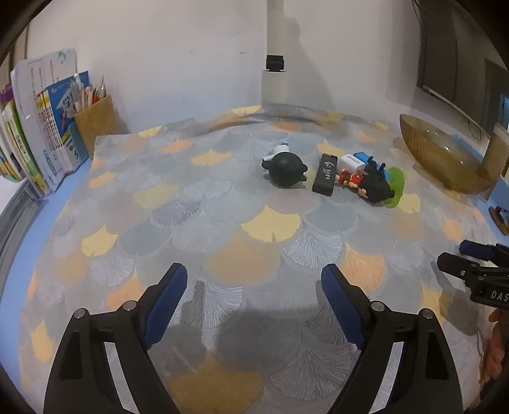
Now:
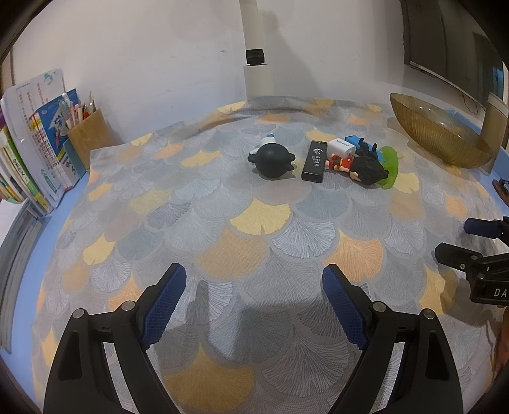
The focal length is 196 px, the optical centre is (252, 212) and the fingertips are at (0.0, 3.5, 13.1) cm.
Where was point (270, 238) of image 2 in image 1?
[281, 246]
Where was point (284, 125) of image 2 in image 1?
[296, 134]
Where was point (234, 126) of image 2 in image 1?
[247, 129]
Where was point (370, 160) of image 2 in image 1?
[379, 179]
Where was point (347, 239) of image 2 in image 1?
[353, 253]
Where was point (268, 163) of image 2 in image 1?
[281, 171]
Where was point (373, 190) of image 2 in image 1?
[379, 208]
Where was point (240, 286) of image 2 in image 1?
[250, 291]
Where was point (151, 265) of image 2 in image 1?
[156, 262]
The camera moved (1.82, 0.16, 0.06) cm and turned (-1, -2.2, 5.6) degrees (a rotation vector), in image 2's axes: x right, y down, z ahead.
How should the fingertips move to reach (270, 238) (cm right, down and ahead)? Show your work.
In image 1: (281, 246)
Lens distortion: small
Corrected for the turn = (281, 246) rotated by (1, 2.2, -5.6) degrees = (292, 239)
Shift in x = 292 - 270 = 22 px
Pixels from centre = 292 - 252 = 40 px
Depth = (focal length × move right - pixels from centre × move ahead) / shift = (196 × 1.82 - 40 × 0.06) / 22 = (356.72 - 2.4) / 22 = 354.32 / 22 = 16.1 cm
Right of the camera = (x - centre x) × depth / focal length = (270 - 252) × 16.1 / 196 = 1.5 cm
Down from the camera = (y - centre y) × depth / focal length = (238 - 212) × 16.1 / 196 = 2.1 cm
From the fingertips = (right, down, depth) - fingertips = (1.5, 2.1, 16.1) - (0.0, 3.5, 13.1) = (1.5, -1.4, 3.0) cm
Between the fingers? no
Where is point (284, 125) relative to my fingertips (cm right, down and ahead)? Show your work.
In image 1: (296, 134)
Lens distortion: small
Corrected for the turn = (296, 134) rotated by (1, 2.2, -5.6) degrees = (296, 125)
Shift in x = 296 - 284 = 12 px
Pixels from centre = 296 - 252 = 44 px
Depth = (focal length × move right - pixels from centre × move ahead) / shift = (196 × 1.82 - 44 × 0.06) / 12 = (356.72 - 2.64) / 12 = 354.08 / 12 = 29.5 cm
Right of the camera ≈ 5.3 cm
Down from the camera ≈ -14.2 cm
From the fingertips = (right, down, depth) - fingertips = (5.3, -14.2, 29.5) - (0.0, 3.5, 13.1) = (5.3, -17.7, 16.4) cm
Between the fingers? no
